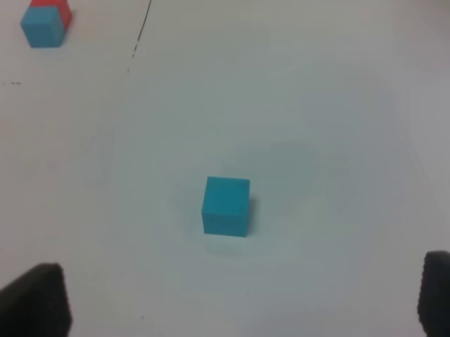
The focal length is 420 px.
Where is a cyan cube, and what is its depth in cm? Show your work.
Pixel: (226, 206)
Edge pixels: (224, 234), (228, 177)
Size in pixels = √((228 - 224)² + (234 - 177)²) = 57 px
Physical size ≈ 5.6 cm
Depth = focal length × physical size / size in pixels = 420 × 5.6 / 57 = 41.3 cm
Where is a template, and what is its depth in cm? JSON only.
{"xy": [46, 22], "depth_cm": 59.0}
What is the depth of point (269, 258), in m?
0.404
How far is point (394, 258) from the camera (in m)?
0.398
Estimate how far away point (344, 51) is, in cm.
60.0
